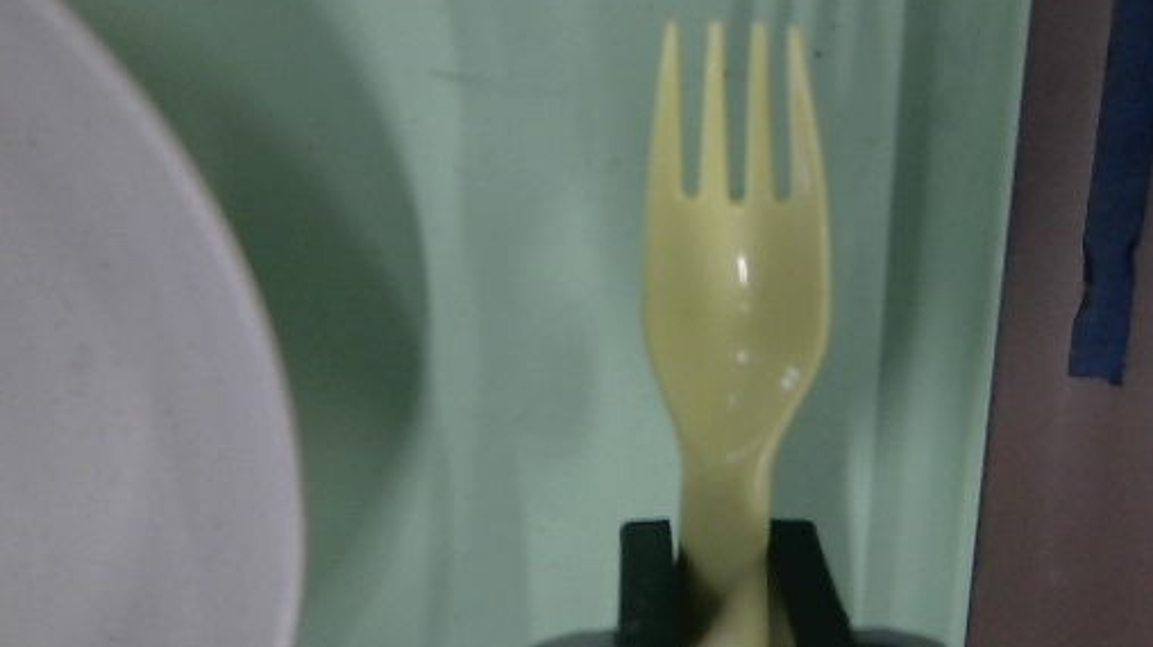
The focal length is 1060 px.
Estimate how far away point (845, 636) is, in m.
0.12
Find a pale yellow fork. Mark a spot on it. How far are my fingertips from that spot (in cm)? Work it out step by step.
Where the fingertips would meet: at (717, 589), depth ≈ 16.0 cm
Pale yellow fork: at (738, 271), depth ≈ 15.0 cm
Ahead = object depth - fingertip depth = 15.0 - 16.0 = -1.0 cm
Right of the fingertips ≈ 0.2 cm
Down from the fingertips ≈ -4.9 cm
Distance = sqrt(ahead^2 + right^2 + down^2) = sqrt((-1.0)^2 + 0.2^2 + (-4.9)^2) = 5.0 cm
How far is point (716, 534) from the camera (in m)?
0.15
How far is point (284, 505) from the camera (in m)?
0.16
